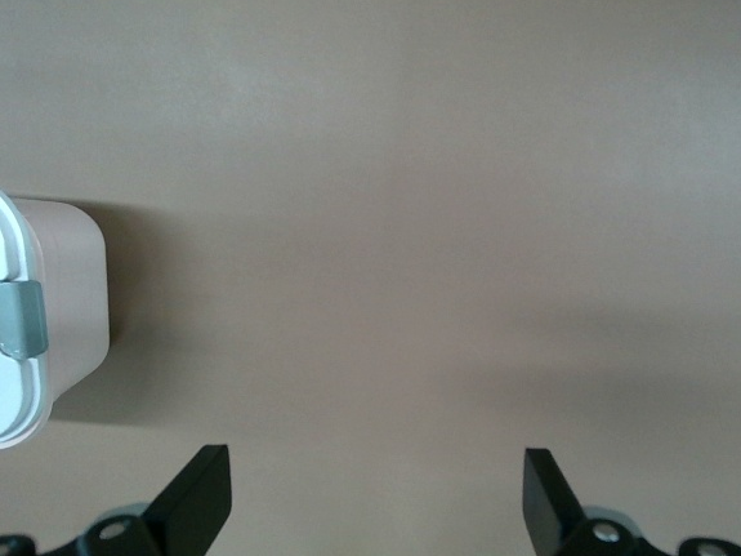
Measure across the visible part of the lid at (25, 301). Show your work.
Physical span ≈ 19.3 cm
Edge pixels: (25, 221), (25, 437)
Span in the image = 437 - 221 = 216 px
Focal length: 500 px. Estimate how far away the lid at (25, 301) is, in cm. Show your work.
Depth = focal length * physical span / span in the image = 500 * 19.3 / 216 = 44.7 cm
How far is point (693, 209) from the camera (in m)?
0.536
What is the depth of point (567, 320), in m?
0.563
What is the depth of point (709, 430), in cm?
58.7
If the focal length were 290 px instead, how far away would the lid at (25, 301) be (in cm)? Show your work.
Depth = focal length * physical span / span in the image = 290 * 19.3 / 216 = 25.9 cm
